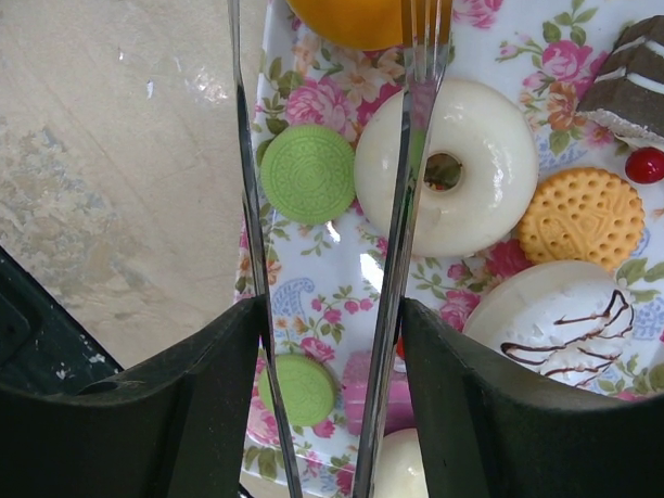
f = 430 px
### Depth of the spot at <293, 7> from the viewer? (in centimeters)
Around 15.3 cm.

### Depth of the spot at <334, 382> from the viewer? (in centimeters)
Around 23.4 cm.

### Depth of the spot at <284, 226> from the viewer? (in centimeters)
Around 21.3 cm.

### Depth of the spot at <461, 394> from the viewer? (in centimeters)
Around 8.0 cm.

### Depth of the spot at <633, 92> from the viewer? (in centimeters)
Around 14.4 cm.

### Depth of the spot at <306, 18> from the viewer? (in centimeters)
Around 15.5 cm.

